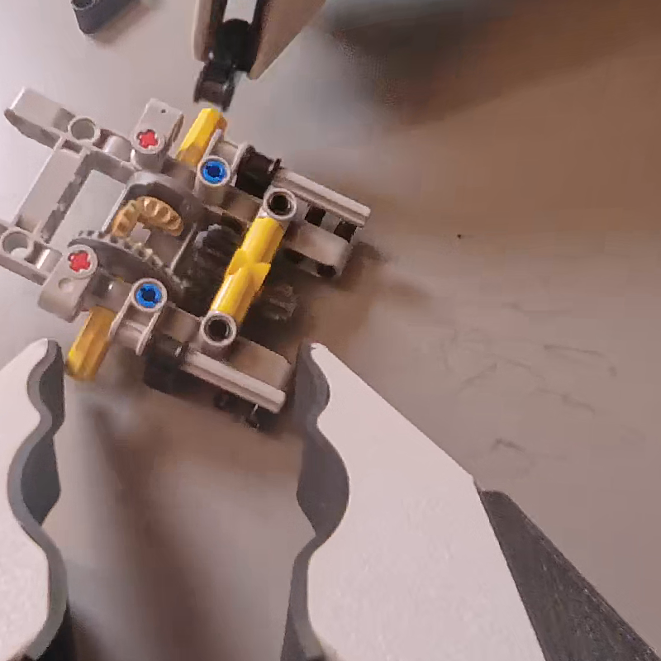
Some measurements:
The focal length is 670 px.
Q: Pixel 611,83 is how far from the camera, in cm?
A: Roughly 19.7 cm.
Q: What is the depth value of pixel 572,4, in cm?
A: Somewhere near 20.8 cm.
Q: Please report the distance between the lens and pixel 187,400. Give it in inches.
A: That's 6.0 in.
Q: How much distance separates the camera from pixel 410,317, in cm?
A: The depth is 16.6 cm.
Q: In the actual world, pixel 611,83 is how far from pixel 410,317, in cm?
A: About 8.3 cm.
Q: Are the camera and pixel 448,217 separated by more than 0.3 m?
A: No.
